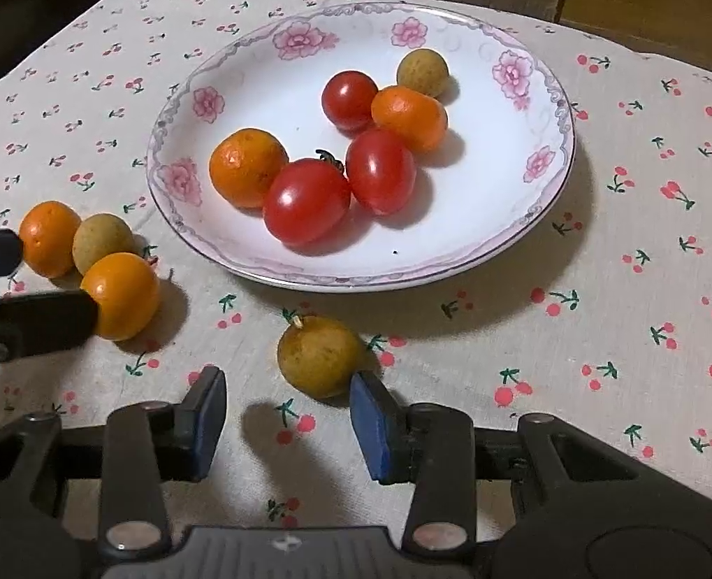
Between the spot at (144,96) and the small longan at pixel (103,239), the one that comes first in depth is the small longan at pixel (103,239).
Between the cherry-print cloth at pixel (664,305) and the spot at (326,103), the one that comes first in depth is the cherry-print cloth at pixel (664,305).
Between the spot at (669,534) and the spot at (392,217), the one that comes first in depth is the spot at (669,534).
